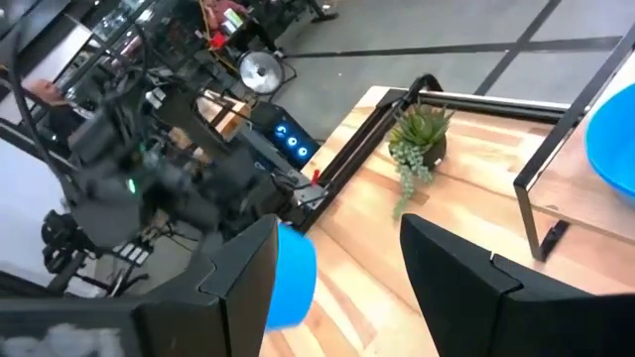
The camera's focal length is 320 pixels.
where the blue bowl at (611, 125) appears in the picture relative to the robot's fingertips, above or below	above
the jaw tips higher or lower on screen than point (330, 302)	higher
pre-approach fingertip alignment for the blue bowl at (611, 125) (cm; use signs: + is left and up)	-21.0, 0.8
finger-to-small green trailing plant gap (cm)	44.9
